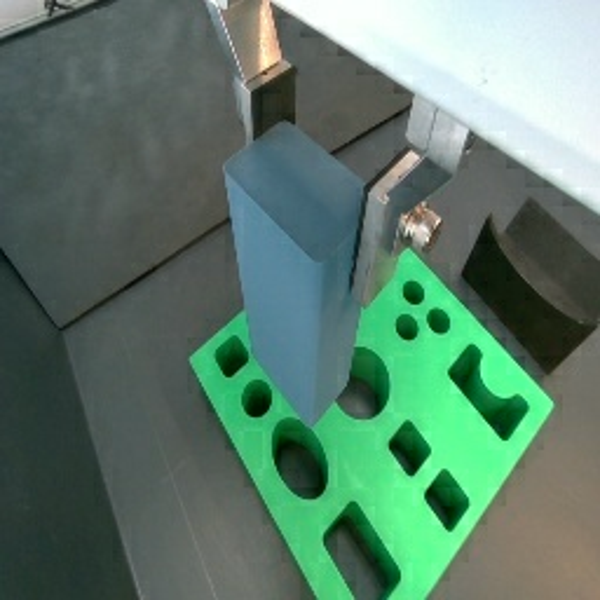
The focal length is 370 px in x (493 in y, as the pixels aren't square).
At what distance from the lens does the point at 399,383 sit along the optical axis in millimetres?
321

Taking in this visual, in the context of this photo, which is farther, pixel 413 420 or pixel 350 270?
pixel 413 420

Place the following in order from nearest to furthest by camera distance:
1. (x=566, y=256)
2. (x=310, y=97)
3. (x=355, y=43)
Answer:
(x=355, y=43) → (x=566, y=256) → (x=310, y=97)

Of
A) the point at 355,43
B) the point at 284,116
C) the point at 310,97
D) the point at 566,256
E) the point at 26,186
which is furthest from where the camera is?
the point at 310,97

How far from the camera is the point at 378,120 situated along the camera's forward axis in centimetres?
53.0

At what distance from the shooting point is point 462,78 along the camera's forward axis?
69 millimetres

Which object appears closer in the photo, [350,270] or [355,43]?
[355,43]

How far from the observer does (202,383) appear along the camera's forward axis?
32.4cm

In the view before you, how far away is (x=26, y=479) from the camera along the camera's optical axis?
0.27 metres

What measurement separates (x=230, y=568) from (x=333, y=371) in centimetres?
20.3

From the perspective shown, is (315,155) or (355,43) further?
(315,155)

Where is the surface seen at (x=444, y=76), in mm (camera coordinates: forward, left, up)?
(71, -30, 33)

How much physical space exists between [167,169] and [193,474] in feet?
0.84

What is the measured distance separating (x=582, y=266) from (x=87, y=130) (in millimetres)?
547

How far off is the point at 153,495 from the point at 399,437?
0.23 meters

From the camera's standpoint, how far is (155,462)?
0.34 m

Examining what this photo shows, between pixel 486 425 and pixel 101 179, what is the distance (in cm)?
42.2

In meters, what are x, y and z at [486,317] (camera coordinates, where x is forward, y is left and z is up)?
(0.405, -0.215, -0.013)

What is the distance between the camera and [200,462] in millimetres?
344

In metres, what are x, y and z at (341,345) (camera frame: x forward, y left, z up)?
(0.170, -0.022, -0.015)

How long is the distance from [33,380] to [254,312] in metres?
0.26

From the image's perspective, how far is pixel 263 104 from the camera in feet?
0.46

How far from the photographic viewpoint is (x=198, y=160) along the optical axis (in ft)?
1.44
